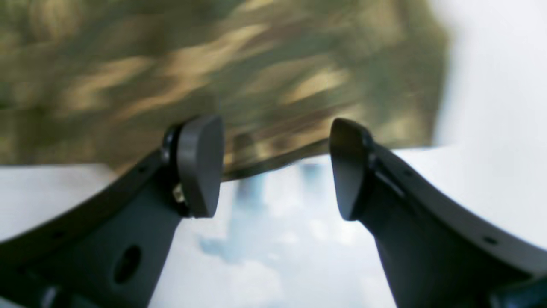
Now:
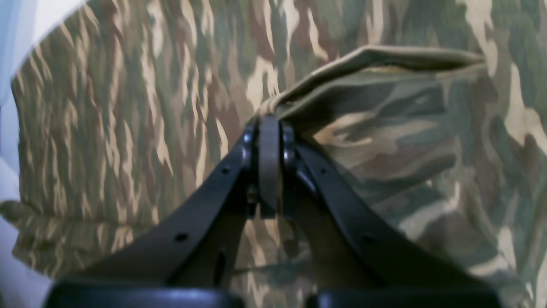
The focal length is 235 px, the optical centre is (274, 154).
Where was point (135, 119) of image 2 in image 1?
out of view
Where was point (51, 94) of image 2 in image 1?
out of view
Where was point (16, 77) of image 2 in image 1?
out of view
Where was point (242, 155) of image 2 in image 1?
on the gripper
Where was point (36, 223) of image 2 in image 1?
out of view
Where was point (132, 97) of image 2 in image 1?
out of view
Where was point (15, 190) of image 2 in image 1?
out of view
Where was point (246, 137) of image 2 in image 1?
on the gripper
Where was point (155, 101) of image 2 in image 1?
out of view
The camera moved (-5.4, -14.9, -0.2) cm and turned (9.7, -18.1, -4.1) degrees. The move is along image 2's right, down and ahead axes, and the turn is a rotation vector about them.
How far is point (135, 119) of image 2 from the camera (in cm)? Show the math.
In image 1: out of view, so can't triangulate
Estimated depth ~ 28.2 cm
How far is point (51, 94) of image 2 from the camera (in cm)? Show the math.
In image 1: out of view, so can't triangulate
Estimated depth ~ 36.1 cm
